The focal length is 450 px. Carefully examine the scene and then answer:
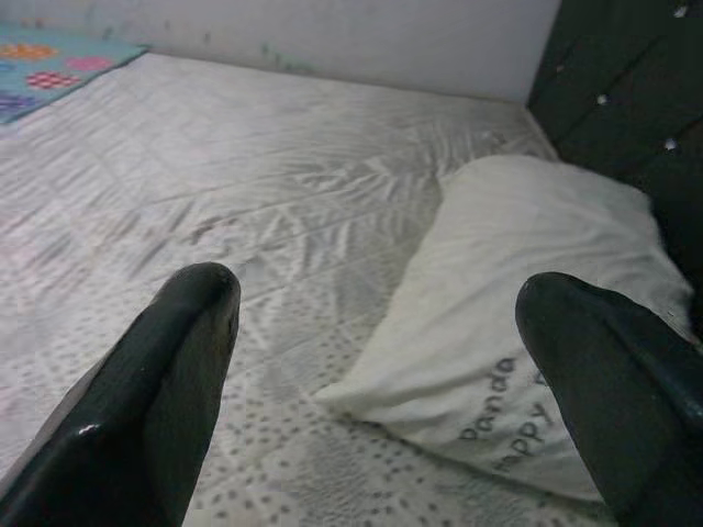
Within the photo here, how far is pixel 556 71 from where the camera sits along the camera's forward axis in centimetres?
118.5

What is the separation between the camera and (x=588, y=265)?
0.477 m

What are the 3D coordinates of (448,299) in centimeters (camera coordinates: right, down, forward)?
(9.4, 3.5, 45.8)

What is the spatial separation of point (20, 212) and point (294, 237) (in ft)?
1.387

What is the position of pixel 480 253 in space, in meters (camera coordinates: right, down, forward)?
(0.139, -0.013, 0.502)

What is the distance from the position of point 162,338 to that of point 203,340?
0.034ft

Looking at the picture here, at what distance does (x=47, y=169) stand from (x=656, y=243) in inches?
37.90

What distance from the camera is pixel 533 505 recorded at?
42.9cm

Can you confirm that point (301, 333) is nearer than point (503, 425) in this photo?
No

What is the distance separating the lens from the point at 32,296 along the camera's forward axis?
55.0cm

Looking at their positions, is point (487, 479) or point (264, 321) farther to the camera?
point (264, 321)

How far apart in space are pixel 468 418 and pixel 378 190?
1.837ft

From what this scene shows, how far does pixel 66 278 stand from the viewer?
58.2cm

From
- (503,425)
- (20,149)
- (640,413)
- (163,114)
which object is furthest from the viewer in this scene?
(163,114)

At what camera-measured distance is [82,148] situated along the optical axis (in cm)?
85.4

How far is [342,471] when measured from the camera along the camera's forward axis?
0.428 m

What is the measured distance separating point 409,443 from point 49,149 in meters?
0.848

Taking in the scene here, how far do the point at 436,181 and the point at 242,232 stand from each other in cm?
43.5

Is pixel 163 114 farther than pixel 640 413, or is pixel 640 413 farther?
pixel 163 114

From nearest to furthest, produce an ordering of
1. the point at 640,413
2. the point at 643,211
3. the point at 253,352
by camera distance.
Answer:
the point at 640,413
the point at 253,352
the point at 643,211

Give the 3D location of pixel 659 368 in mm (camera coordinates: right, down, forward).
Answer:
(44, 15, 64)

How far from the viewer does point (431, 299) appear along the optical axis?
1.539 ft

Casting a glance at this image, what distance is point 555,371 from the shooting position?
0.298 ft
